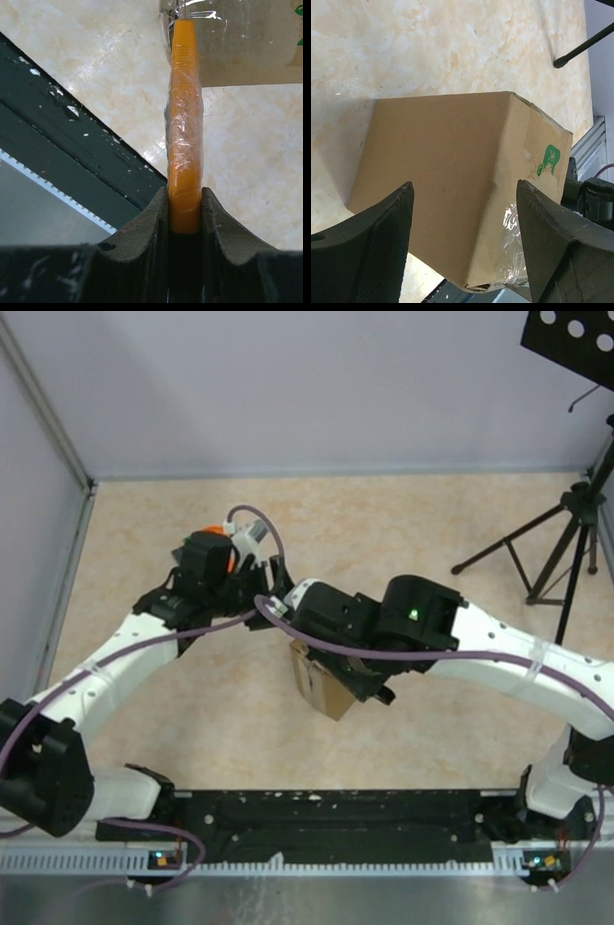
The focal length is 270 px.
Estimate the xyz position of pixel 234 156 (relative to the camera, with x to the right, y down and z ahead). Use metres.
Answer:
(0.125, 0.008, 0.398)

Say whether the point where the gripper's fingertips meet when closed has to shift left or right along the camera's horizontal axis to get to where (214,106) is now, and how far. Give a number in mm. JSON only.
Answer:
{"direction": "right", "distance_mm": 67}

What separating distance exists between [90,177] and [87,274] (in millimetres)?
384

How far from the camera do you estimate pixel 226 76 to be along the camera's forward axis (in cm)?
17.5

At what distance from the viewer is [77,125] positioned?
0.38 metres

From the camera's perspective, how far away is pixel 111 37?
1.098ft

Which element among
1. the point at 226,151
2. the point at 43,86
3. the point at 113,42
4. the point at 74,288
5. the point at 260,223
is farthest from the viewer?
the point at 260,223

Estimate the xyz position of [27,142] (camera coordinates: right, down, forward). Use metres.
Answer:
(-0.161, -0.011, 0.389)

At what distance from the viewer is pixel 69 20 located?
1.081 feet

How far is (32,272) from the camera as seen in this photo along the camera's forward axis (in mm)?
34

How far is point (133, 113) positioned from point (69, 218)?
19.6cm

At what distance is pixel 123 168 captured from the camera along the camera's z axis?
0.41 meters

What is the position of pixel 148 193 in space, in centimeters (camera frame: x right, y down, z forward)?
(-0.3, 6.4, 42.4)

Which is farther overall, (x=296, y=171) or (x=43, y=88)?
(x=296, y=171)

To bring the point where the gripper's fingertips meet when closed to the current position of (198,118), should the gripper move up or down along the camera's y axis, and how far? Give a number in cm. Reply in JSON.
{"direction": "up", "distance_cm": 3.6}

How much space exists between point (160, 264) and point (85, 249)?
0.05 m

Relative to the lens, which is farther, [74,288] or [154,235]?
[154,235]

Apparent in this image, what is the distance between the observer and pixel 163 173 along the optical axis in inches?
16.18

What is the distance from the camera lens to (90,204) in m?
0.43

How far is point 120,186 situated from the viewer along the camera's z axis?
419mm

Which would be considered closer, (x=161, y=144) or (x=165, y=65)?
(x=165, y=65)

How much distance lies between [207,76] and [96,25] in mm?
208

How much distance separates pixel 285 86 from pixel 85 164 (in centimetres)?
30.0

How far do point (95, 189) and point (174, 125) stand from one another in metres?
0.32

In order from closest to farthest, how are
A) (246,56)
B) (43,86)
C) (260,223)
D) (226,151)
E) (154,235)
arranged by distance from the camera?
(154,235), (246,56), (43,86), (226,151), (260,223)

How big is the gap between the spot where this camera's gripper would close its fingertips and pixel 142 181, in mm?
271

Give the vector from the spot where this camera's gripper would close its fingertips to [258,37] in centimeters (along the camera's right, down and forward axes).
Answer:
(4.7, -9.3, 1.6)
